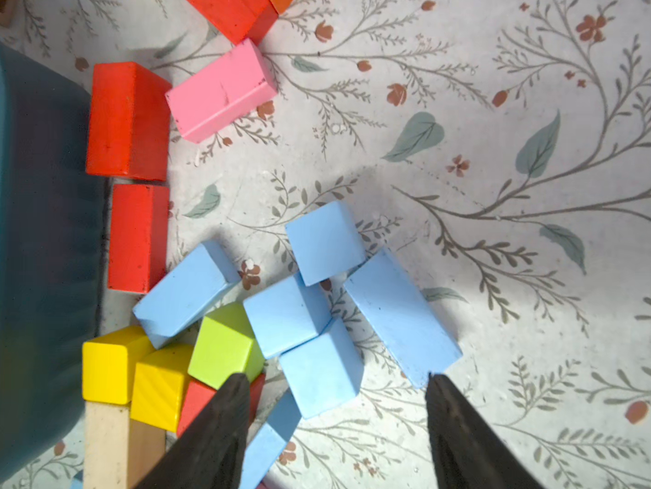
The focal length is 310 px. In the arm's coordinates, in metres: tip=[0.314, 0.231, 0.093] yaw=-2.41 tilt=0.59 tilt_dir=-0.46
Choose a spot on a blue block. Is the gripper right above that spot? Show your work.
Blue block: pixel (392, 302)
Spot straight below the gripper: (374, 328)
Error right in the picture ≈ 0.011 m
Error up in the picture ≈ 0.017 m
Picture right, in the arm's axes = (cos(yaw), sin(yaw)) = (cos(-2.41), sin(-2.41)) = (-0.744, -0.668)
Picture up, in the arm's axes = (-sin(yaw), cos(yaw)) = (0.668, -0.744)
Move = error right × picture right + error up × picture up = 0.011 × (-0.744, -0.668) + 0.017 × (0.668, -0.744) = (0.003, -0.020) m
New position = tip + move = (0.314, 0.231) + (0.003, -0.020) = (0.317, 0.211) m
Length of the move = √(0.003² + (-0.020)²) = 0.02022 m
Lined up (within 0.02 m)? 0.02022 ≥ 0.02, so no
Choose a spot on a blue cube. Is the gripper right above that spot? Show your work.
Blue cube: pixel (178, 300)
Spot straight below the gripper: (374, 328)
Error right in the picture ≈ -0.111 m
Error up in the picture ≈ 0.012 m
Picture right, in the arm's axes = (cos(yaw), sin(yaw)) = (cos(-2.41), sin(-2.41)) = (-0.744, -0.668)
Picture up, in the arm's axes = (-sin(yaw), cos(yaw)) = (0.668, -0.744)
Move = error right × picture right + error up × picture up = -0.111 × (-0.744, -0.668) + 0.012 × (0.668, -0.744) = (0.091, 0.065) m
New position = tip + move = (0.314, 0.231) + (0.091, 0.065) = (0.405, 0.296) m
Length of the move = √(0.091² + 0.065²) = 0.112 m
Lined up (within 0.02 m)? 0.112 ≥ 0.02, so no
